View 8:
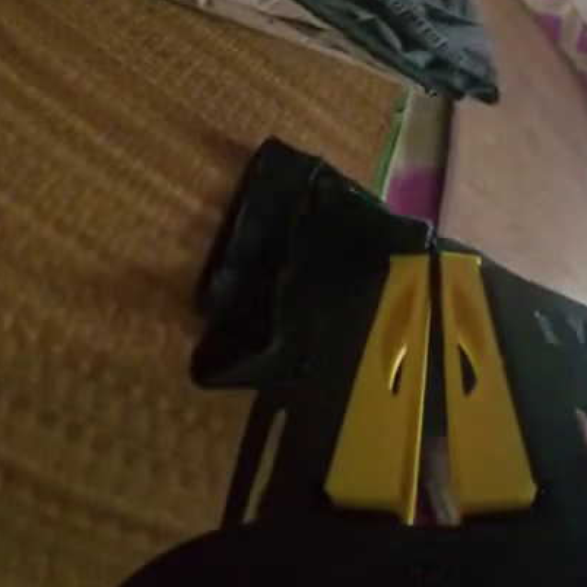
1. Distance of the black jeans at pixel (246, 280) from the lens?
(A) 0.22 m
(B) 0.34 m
B
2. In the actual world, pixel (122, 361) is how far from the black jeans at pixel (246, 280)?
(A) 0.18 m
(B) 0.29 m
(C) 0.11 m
C
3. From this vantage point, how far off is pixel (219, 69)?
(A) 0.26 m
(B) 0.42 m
B
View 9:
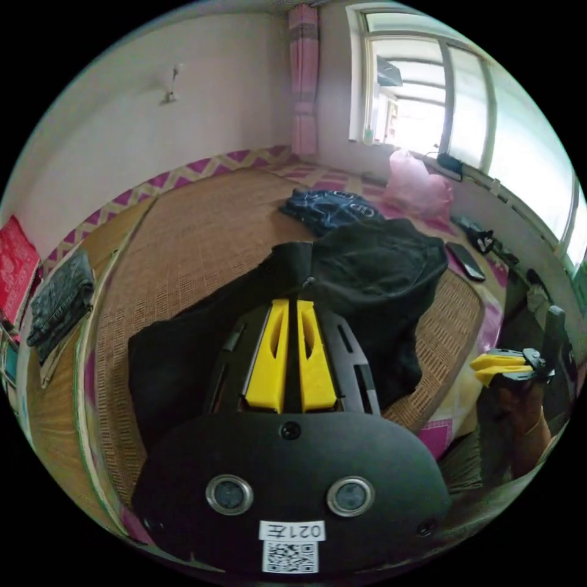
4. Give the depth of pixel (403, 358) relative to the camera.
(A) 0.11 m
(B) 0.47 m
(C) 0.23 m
C
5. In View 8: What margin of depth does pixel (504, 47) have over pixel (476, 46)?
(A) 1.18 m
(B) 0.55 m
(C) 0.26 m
B
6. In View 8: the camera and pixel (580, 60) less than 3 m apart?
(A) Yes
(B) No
A
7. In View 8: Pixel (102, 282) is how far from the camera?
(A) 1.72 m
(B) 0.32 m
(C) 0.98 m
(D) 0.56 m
B
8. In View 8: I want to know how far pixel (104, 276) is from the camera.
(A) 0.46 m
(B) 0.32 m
B
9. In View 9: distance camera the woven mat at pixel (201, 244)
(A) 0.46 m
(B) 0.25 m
A
